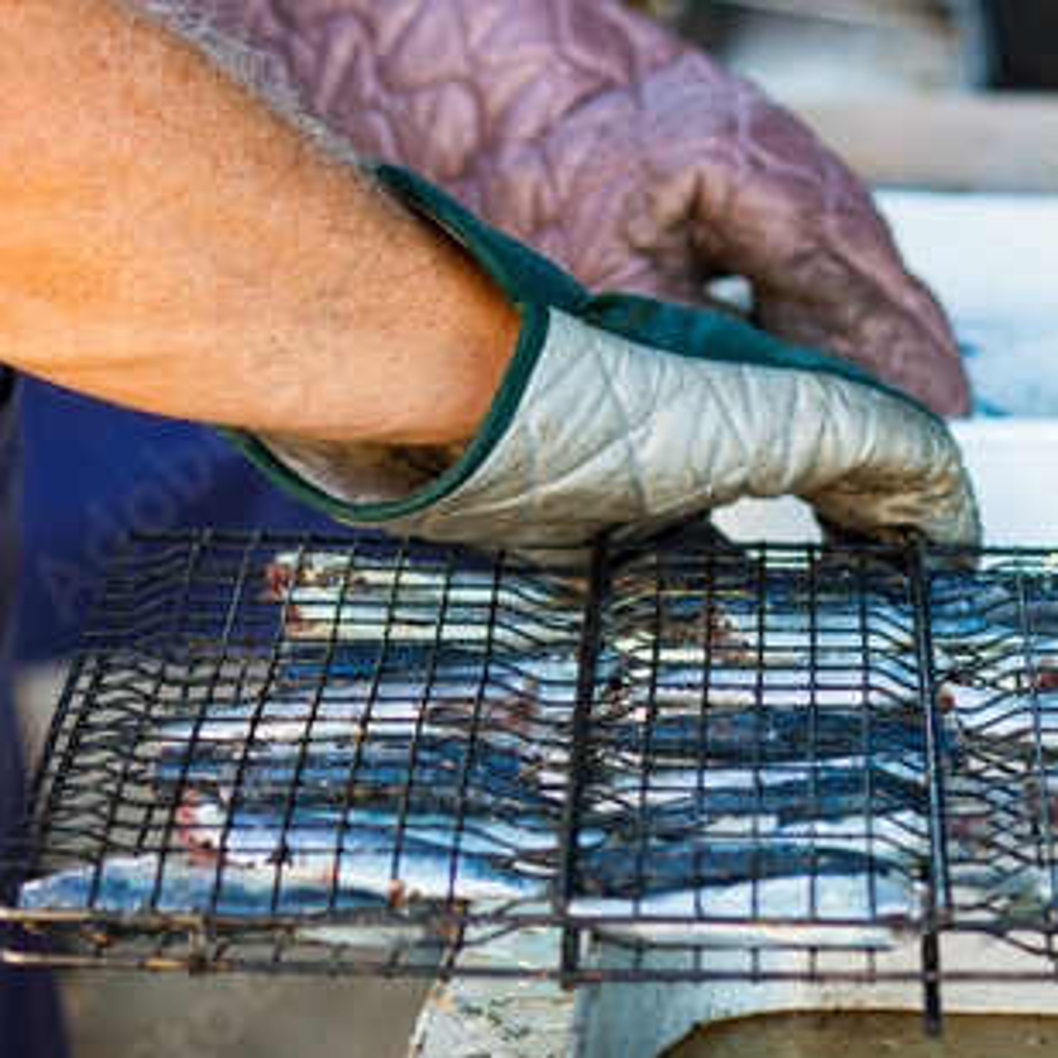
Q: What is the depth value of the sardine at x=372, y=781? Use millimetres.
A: In this image, the depth of the sardine at x=372, y=781 is roughly 668mm.
